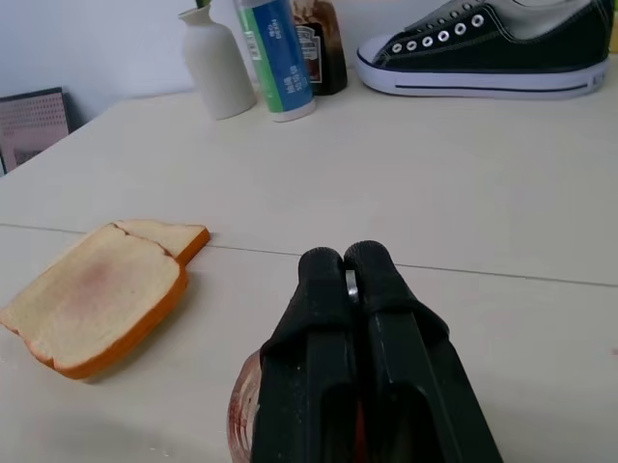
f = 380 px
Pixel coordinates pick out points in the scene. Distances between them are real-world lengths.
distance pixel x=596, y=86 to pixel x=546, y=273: 24.4 centimeters
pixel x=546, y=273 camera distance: 21.2 centimeters
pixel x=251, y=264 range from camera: 28.7 centimeters
